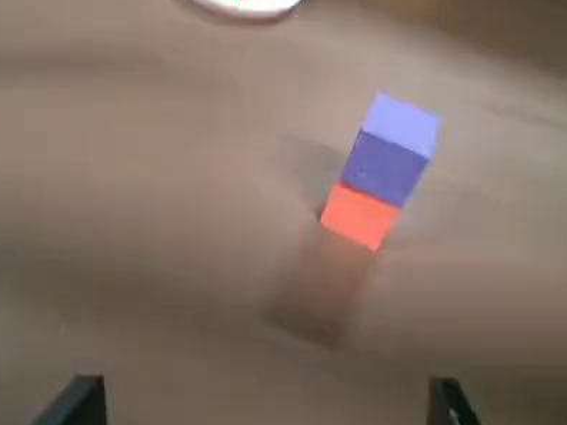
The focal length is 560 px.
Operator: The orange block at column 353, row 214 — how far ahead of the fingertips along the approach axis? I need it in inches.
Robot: 13.8 inches
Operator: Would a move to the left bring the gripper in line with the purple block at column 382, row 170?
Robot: No
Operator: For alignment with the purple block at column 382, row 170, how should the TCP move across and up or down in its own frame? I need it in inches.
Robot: 2.7 inches right, then 1.7 inches up
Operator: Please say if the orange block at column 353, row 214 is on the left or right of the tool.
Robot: Right
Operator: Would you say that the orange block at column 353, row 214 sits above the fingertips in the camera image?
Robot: Yes
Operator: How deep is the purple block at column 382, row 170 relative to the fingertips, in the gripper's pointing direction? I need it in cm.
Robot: 30.8 centimeters
